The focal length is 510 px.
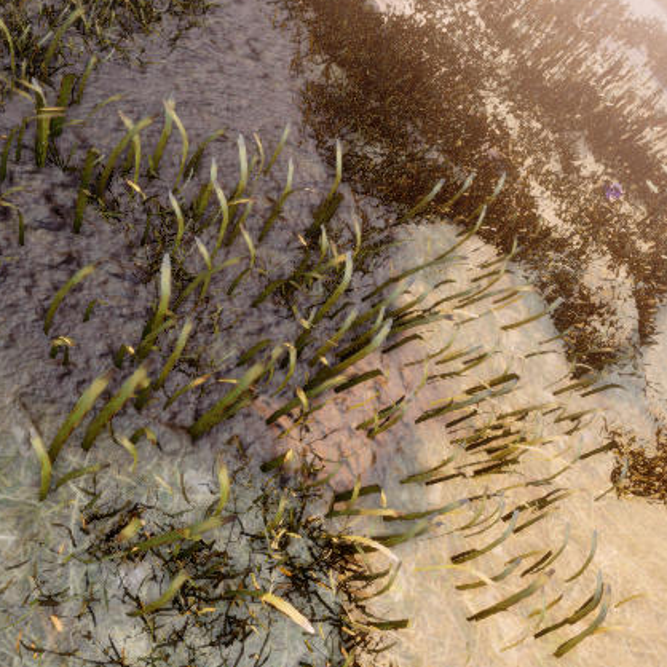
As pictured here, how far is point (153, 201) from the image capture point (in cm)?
539

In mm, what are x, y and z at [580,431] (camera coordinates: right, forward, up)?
(4534, 9295, -1809)

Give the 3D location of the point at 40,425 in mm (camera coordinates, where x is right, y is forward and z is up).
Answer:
(-2177, 3804, -686)

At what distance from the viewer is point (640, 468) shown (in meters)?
9.64

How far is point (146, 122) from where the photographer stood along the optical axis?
471 centimetres

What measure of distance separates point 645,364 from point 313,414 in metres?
9.30

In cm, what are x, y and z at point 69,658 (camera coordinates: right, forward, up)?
(-165, 316, -204)

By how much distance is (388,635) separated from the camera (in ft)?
15.7

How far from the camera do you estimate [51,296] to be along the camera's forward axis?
14.4 ft

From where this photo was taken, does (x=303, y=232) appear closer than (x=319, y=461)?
No

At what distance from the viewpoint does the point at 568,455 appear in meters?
8.82

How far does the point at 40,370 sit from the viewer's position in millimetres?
4016

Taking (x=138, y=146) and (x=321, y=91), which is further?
(x=321, y=91)

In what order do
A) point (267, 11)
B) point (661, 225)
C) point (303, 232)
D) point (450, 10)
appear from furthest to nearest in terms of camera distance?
point (661, 225) > point (450, 10) > point (267, 11) > point (303, 232)

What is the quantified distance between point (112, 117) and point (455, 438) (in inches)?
232

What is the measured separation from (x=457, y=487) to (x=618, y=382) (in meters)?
6.05

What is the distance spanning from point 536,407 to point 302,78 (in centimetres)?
657

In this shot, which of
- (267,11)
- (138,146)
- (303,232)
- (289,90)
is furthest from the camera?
(267,11)

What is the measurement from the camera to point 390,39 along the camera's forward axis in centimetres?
1152

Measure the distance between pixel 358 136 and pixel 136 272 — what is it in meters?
4.45

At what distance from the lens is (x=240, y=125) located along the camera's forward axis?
7.12 m

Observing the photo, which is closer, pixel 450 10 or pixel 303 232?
pixel 303 232

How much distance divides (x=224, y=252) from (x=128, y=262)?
107cm
